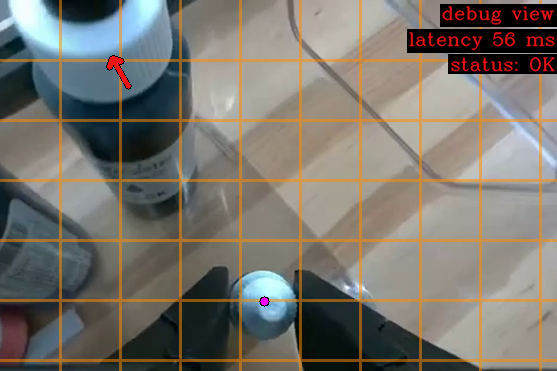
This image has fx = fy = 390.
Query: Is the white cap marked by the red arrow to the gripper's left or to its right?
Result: left
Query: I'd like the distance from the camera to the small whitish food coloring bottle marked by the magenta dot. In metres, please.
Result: 0.099
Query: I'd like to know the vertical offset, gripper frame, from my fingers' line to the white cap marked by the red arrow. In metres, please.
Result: 0.059 up
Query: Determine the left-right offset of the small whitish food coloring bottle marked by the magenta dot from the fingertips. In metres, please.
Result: 0.002 to the left
